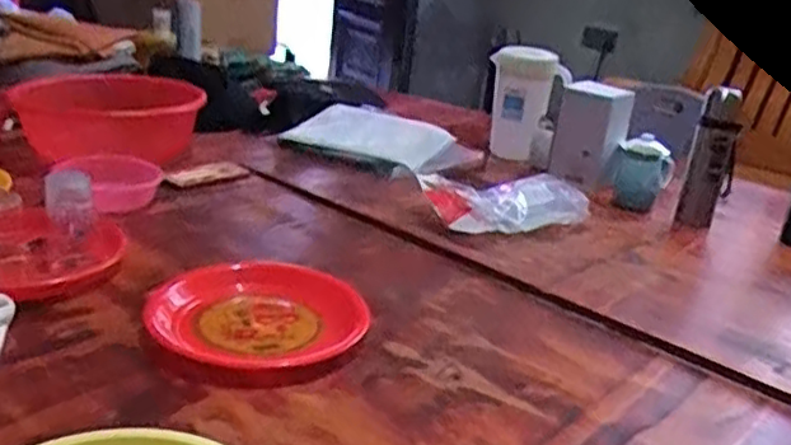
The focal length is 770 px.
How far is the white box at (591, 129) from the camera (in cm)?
157.4
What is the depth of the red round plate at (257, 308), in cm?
93.8
